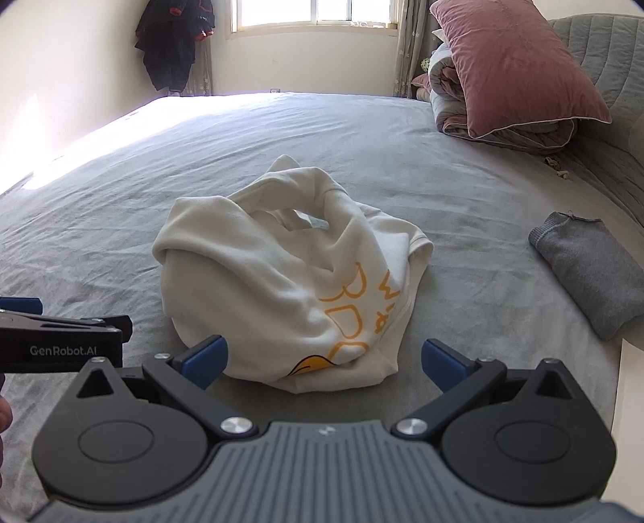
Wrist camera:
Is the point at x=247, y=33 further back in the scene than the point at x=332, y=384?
Yes.
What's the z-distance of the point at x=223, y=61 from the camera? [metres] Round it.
Around 2.04 meters.
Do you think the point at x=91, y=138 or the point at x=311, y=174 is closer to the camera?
The point at x=311, y=174.
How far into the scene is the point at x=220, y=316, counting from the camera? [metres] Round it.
Around 0.19 meters.
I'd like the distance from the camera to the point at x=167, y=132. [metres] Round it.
Around 0.80 meters.
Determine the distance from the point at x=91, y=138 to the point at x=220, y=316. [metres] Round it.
Around 1.30 meters.
